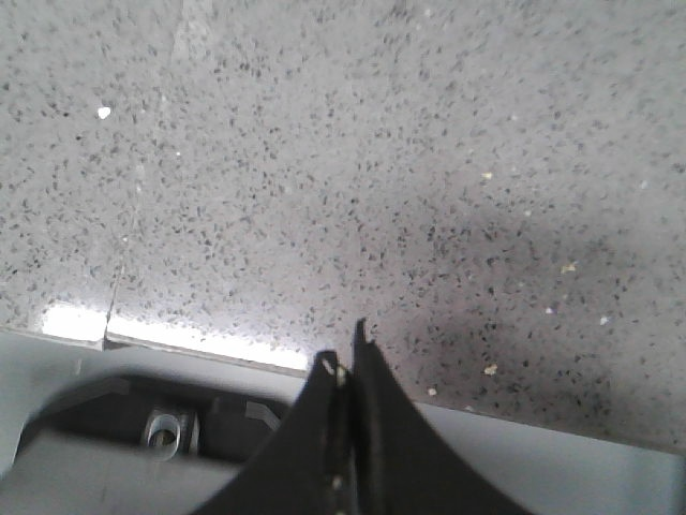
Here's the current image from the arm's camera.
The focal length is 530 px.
In the real scene, point (x=682, y=265) and point (x=321, y=50) are separated by 15.6cm, point to point.
From the viewpoint of this photo, point (x=538, y=366) is 19.0cm away.
The depth of point (x=321, y=50) is 20.4cm.
Looking through the camera, point (x=73, y=333) is about 19.4cm away.
